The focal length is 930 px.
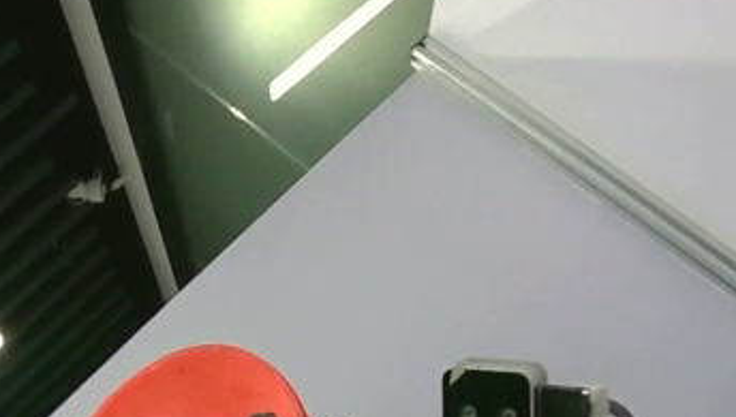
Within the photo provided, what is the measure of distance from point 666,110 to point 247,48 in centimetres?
133.7

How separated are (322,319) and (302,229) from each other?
4.48 inches

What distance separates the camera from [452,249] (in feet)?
3.52

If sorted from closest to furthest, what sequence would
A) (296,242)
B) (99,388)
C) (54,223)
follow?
(99,388) < (296,242) < (54,223)

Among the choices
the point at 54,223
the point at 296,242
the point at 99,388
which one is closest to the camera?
the point at 99,388

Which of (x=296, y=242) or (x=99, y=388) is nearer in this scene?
(x=99, y=388)

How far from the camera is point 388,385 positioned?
99.0cm

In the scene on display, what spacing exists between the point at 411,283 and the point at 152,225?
6.742 ft

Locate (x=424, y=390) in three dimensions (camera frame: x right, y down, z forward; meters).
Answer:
(0.061, 0.197, 0.988)

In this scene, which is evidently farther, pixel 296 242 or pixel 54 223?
pixel 54 223

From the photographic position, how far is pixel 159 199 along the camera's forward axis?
9.319 ft

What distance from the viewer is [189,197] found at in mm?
2723

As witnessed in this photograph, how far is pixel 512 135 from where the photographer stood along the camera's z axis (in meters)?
1.15

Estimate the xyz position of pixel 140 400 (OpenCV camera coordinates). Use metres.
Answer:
(-0.045, 0.038, 0.176)

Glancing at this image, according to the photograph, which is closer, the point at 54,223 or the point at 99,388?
the point at 99,388

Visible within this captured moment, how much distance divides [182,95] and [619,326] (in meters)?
1.46

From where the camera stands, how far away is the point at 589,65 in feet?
3.38

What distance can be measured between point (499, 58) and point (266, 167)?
1.12 metres

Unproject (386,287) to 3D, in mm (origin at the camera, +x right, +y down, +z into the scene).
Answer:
(20, 91, 1046)

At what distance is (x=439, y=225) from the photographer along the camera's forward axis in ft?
3.56

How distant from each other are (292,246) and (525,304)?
0.892 feet

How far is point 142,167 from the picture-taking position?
8.776 ft

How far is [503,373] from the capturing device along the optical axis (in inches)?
15.50
